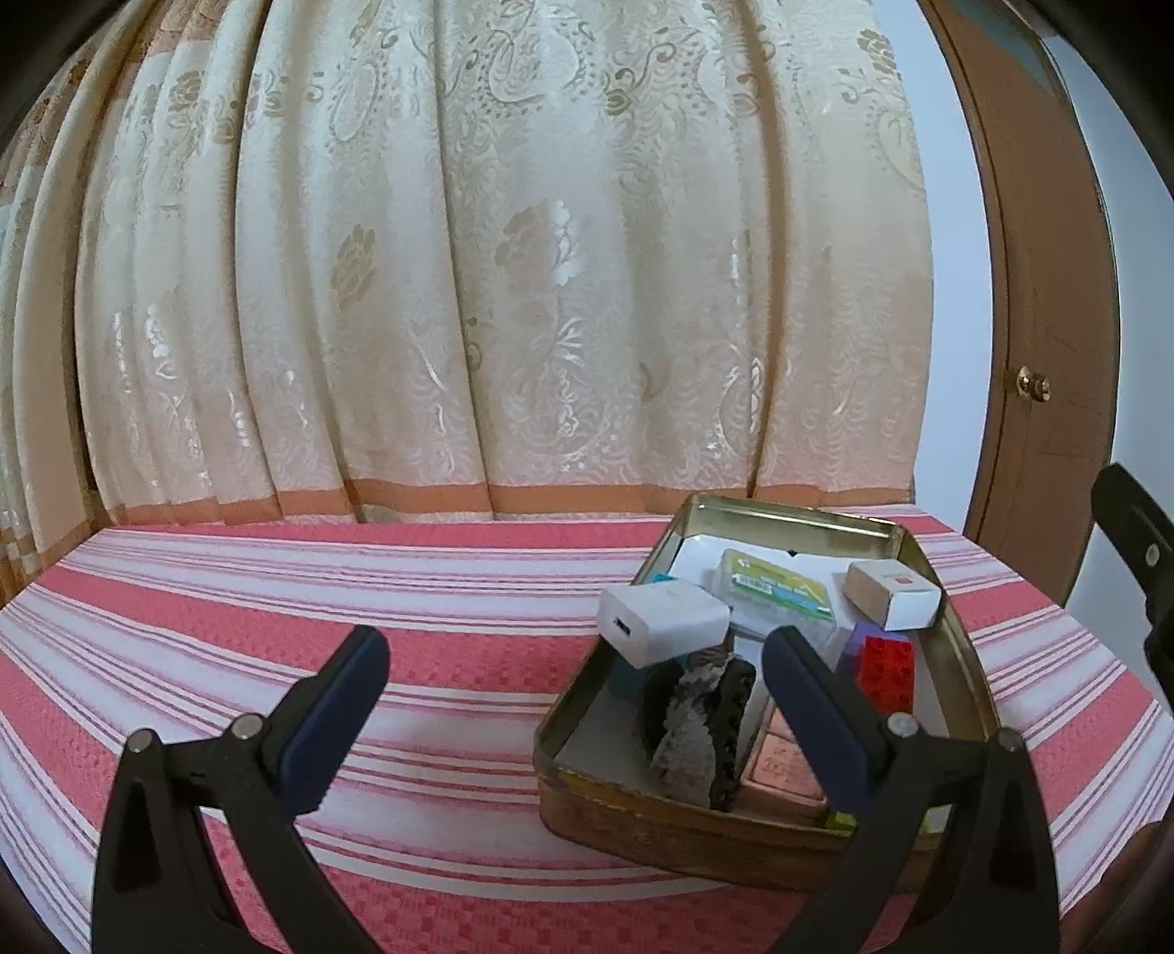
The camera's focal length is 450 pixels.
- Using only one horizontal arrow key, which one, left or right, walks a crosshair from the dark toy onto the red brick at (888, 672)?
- right
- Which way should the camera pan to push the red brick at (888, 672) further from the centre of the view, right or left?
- left
